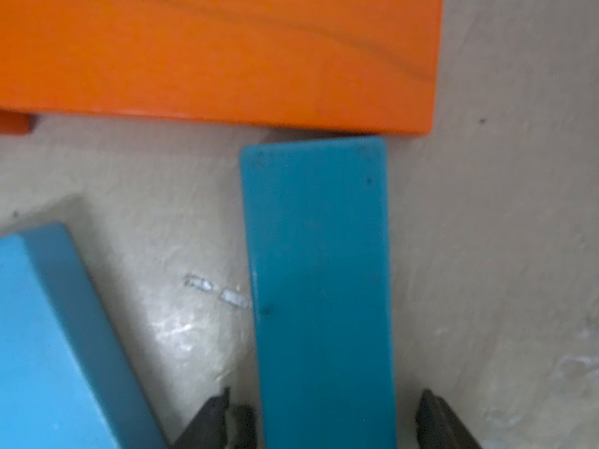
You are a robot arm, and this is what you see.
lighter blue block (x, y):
x=28, y=375
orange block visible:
Yes
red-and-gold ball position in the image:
Not found
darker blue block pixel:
x=321, y=289
